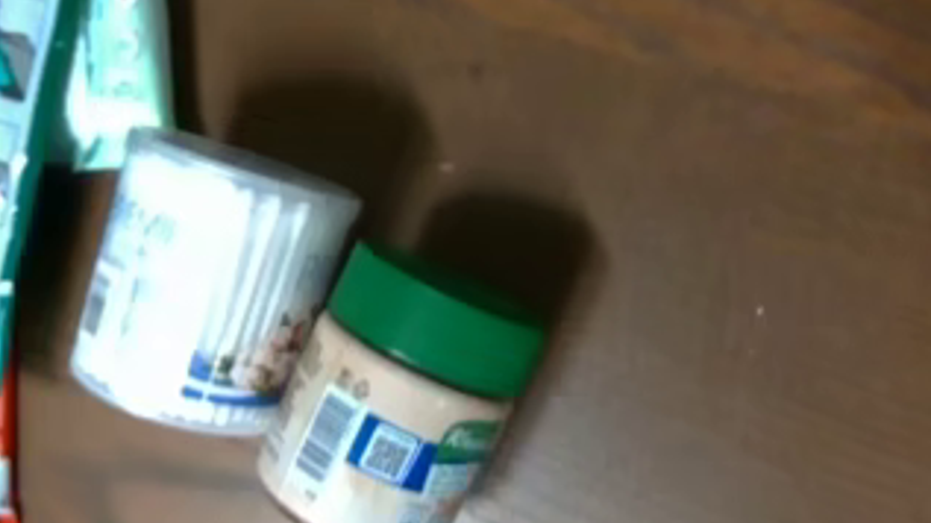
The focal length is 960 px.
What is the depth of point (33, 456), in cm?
40.0
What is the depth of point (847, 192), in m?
0.29
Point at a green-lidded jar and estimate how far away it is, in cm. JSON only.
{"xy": [421, 354], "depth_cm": 27.1}
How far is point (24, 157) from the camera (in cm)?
35.2
